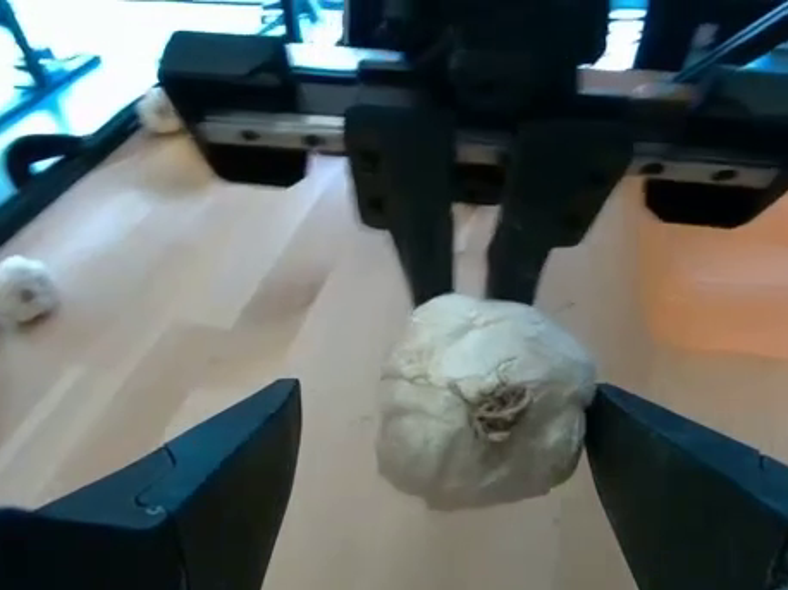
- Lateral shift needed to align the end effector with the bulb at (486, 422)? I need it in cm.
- right 0.5 centimeters
